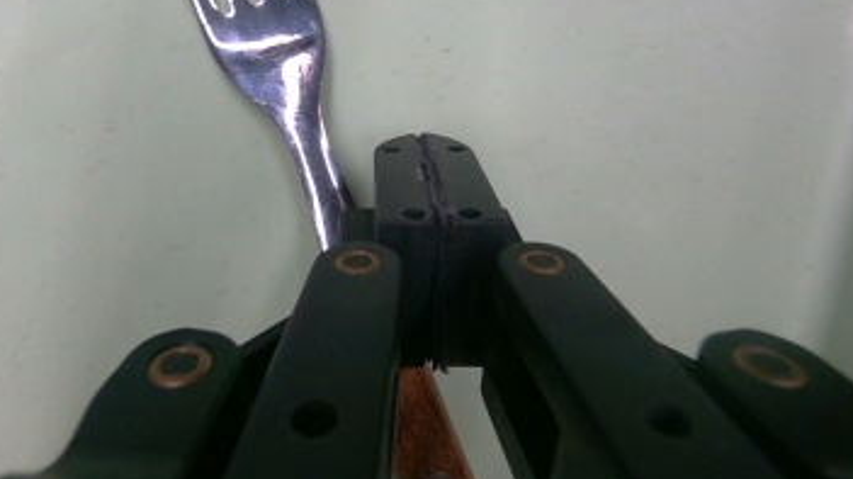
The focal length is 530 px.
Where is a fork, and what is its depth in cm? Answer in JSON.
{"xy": [256, 20], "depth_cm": 11.2}
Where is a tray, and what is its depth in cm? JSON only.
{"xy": [654, 57], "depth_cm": 12.0}
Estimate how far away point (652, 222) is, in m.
0.118
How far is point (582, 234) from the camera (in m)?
0.117
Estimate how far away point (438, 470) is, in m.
0.096
